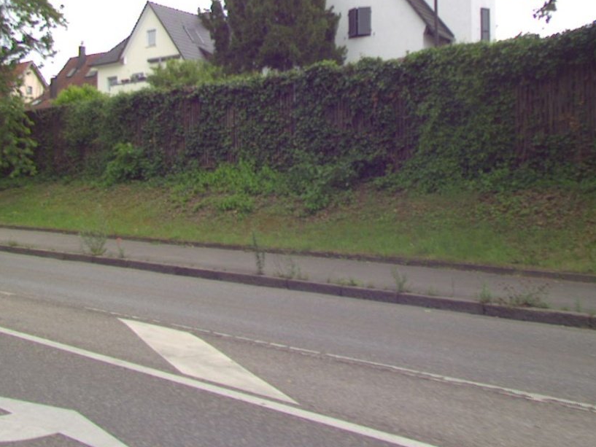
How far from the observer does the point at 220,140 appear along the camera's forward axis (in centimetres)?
2110

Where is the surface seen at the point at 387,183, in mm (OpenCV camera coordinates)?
(2045, -901, 16727)

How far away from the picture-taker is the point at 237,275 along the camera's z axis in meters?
12.0

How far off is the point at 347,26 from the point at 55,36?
512 inches

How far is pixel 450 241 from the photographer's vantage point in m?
13.4

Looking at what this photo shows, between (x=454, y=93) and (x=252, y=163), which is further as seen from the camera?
(x=252, y=163)

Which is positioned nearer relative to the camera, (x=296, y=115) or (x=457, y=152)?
(x=457, y=152)

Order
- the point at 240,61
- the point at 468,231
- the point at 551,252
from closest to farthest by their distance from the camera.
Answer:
the point at 551,252 < the point at 468,231 < the point at 240,61

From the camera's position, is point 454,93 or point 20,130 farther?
point 20,130

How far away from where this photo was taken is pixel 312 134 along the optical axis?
19019mm

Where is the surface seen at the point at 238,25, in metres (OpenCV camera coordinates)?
(-2.42, -7.85, 29.18)

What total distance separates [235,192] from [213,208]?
29.9 inches

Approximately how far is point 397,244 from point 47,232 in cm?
1046

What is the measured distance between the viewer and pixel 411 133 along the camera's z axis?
17.2 m

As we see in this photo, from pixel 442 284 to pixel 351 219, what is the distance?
5.14 metres

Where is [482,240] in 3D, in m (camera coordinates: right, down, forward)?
(3.30, 0.28, 13.23)

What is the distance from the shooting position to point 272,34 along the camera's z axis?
93.3 feet

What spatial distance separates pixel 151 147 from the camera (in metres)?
23.0

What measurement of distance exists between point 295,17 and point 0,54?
11.7 meters

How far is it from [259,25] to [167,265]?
17.3 meters

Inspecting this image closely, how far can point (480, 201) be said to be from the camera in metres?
14.9

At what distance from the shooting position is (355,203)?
1670 centimetres

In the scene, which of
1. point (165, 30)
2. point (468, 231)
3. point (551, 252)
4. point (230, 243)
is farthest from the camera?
point (165, 30)
